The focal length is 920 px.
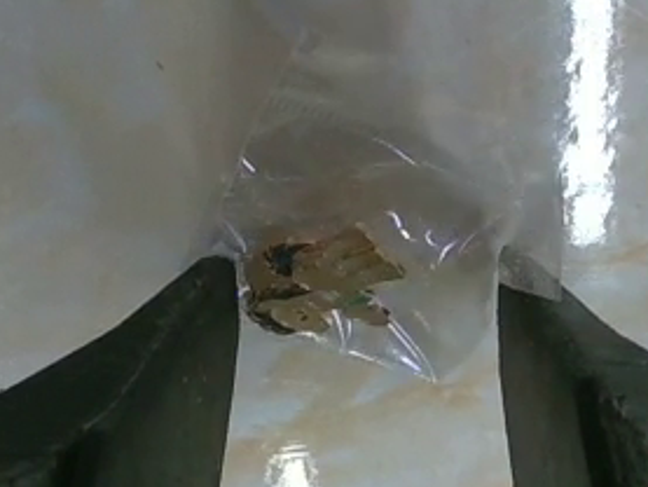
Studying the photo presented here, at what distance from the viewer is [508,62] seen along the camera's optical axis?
0.462 feet

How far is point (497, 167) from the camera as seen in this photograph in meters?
0.15

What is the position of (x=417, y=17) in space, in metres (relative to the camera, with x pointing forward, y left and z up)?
(0.136, -0.014, 0.034)

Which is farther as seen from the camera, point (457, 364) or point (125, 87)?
point (457, 364)

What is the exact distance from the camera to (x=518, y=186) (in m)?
0.15

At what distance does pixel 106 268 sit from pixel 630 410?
93 mm

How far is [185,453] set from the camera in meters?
0.11

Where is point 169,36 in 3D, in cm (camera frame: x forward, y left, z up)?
(13.4, 2.3, 3.1)

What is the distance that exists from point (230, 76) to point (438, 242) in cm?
4.5

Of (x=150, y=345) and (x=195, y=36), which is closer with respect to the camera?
(x=150, y=345)

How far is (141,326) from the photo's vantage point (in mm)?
112

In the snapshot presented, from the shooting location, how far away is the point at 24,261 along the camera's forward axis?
0.15 m

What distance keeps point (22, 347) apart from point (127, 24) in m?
0.06

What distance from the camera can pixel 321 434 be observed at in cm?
17.2

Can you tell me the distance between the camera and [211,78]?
137 mm

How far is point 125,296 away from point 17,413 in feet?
0.22

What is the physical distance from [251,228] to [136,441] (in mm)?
64

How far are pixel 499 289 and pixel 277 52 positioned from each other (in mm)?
52

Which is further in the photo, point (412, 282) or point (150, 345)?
point (412, 282)

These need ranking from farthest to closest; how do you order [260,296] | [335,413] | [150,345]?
[335,413] → [260,296] → [150,345]

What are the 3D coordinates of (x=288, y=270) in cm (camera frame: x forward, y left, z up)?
(14.7, 0.6, -0.4)

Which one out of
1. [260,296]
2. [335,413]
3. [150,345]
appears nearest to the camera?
[150,345]

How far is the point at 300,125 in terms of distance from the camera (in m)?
0.14
